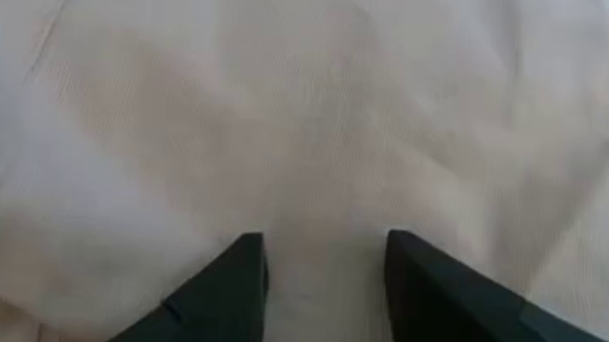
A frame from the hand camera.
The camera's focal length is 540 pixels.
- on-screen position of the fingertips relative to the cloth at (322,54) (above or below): below
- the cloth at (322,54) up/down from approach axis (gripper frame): up: 1.4 in
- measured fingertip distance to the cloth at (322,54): 2.0 in
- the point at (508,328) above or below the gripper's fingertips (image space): below
